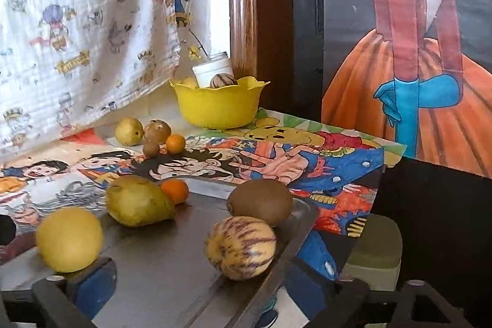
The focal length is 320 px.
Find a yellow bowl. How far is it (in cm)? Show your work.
Pixel: (227, 106)
Opposite edges: (179, 106), (258, 101)
Span in the image = √((258 − 179)² + (106 − 101)²) = 79 px
Physical span ≈ 16.2 cm
Distance from the camera = focal length × physical span ÷ span in the image = 320 × 16.2 ÷ 79 = 65.6 cm
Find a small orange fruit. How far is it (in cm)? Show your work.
Pixel: (176, 190)
Opposite edges: (167, 180), (185, 199)
Span in the image = √((185 − 167)² + (199 − 180)²) = 26 px
Physical span ≈ 3.0 cm
Distance from the camera = focal length × physical span ÷ span in the image = 320 × 3.0 ÷ 26 = 36.9 cm
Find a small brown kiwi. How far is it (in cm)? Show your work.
Pixel: (267, 200)
Opposite edges: (232, 191), (292, 208)
Span in the image = √((292 − 232)² + (208 − 191)²) = 62 px
Physical span ≈ 5.9 cm
Distance from the camera = focal length × physical span ÷ span in the image = 320 × 5.9 ÷ 62 = 30.5 cm
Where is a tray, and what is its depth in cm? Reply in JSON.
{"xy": [169, 301], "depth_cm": 22.2}
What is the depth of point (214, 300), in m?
0.220
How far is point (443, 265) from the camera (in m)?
0.768
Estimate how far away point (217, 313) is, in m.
0.207
